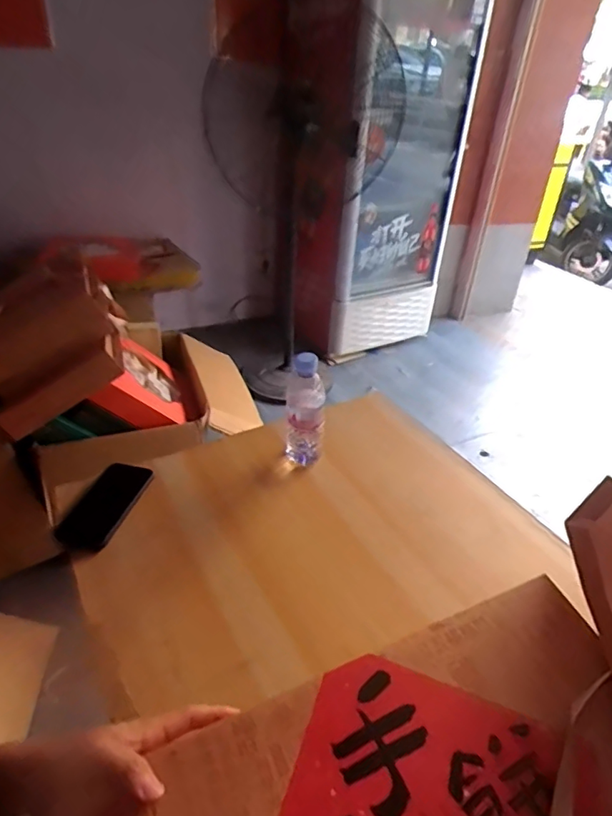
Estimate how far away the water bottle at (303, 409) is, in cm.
82.4
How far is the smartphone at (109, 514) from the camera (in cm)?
75.6
